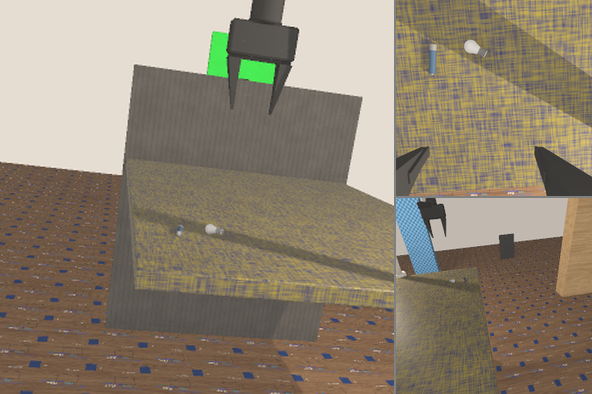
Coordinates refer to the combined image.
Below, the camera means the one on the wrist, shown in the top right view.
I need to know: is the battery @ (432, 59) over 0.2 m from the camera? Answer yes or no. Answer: Yes
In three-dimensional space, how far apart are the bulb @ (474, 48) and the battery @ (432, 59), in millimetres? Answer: It's about 65 mm.
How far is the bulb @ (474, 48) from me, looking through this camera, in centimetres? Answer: Close to 34.5 cm.
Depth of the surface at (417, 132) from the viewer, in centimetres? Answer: I'd say 39.2 cm.
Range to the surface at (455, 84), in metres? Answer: I'd say 0.374 m.
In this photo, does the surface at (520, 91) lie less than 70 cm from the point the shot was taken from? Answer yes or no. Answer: Yes
